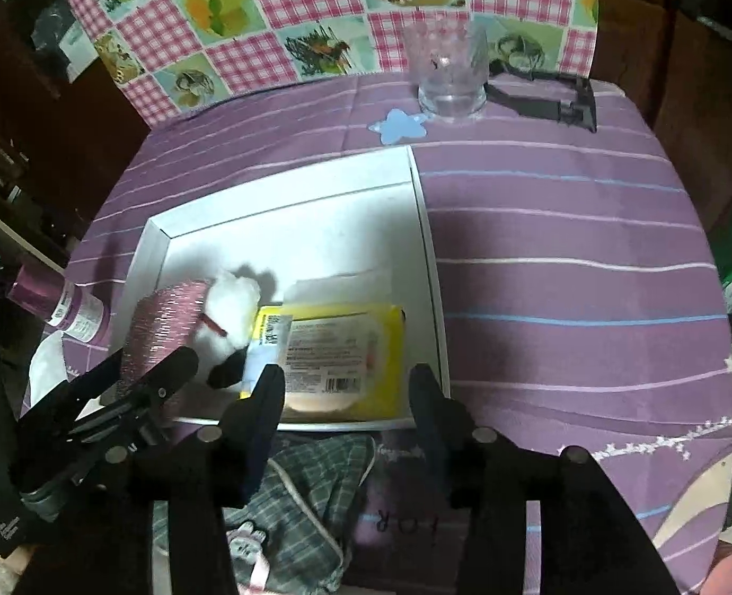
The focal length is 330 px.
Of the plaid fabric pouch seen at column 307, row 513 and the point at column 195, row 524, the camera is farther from the plaid fabric pouch seen at column 307, row 513.
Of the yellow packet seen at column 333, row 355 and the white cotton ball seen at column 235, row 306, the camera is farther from the white cotton ball.
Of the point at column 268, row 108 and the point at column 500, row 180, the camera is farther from the point at column 268, row 108.
